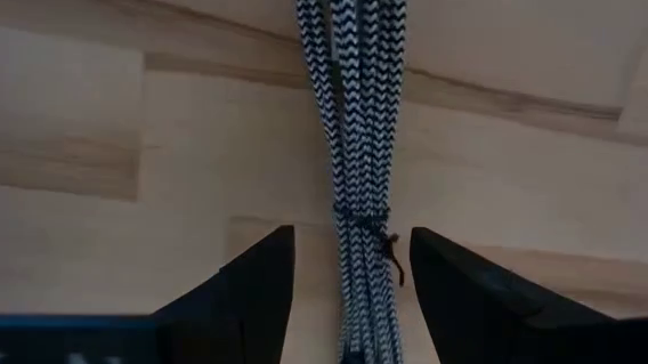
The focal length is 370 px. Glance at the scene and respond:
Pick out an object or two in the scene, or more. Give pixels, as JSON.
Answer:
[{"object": "cable", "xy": [354, 144]}]

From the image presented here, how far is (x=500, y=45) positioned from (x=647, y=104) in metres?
0.06

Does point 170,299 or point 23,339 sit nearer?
point 23,339

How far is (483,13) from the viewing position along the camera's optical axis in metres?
0.11

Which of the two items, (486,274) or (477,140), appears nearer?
(486,274)

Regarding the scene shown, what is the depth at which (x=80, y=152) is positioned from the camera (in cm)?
10.6

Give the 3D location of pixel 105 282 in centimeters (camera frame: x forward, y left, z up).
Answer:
(11.7, 7.0, -3.2)

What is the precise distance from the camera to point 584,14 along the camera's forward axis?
4.31 inches

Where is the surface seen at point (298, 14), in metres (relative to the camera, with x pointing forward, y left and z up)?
(0.094, 0.007, 0.043)

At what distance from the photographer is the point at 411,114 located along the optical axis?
11.2cm

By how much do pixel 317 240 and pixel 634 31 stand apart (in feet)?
0.39

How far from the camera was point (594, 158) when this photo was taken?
12.2 cm

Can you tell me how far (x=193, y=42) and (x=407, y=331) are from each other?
11.8 cm

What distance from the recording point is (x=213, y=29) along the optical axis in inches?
3.96

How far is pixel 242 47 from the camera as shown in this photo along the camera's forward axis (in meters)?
0.10

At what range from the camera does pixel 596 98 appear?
117 millimetres

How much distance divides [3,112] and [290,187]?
0.08 m
